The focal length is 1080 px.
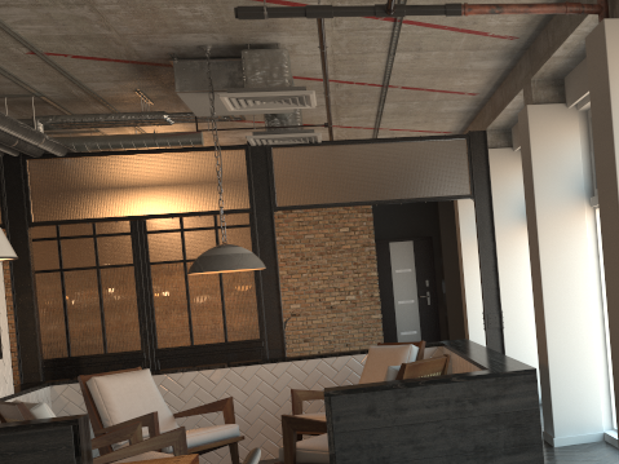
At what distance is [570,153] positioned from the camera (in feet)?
27.1

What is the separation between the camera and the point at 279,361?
951 cm

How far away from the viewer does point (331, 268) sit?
15059mm

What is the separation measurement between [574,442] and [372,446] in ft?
8.91

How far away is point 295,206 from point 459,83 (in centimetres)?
187

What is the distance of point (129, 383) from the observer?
8715mm

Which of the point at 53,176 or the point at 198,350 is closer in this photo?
the point at 53,176

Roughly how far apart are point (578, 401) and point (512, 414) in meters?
2.36

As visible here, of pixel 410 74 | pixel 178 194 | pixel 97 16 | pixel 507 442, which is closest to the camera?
pixel 507 442

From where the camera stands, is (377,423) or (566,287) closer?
(377,423)

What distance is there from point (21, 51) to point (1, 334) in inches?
77.0

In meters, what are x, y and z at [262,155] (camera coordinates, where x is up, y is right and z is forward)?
(0.68, -0.37, 10.35)

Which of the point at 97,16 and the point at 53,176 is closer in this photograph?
the point at 97,16

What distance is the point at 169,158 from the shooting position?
34.1ft

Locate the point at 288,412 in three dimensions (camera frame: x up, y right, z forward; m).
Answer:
(-1.52, -0.15, 9.49)

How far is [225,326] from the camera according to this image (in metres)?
11.3

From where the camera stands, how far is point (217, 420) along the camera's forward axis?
9.50 meters

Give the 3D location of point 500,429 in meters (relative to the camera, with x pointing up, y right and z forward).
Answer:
(-1.11, 1.04, 6.01)

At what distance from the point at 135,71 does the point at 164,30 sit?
53.4 inches

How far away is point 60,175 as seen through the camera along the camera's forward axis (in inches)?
410

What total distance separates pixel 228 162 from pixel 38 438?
4.63 metres

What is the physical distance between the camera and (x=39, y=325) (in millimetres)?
10384

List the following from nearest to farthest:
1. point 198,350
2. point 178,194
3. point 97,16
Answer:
point 97,16 → point 178,194 → point 198,350
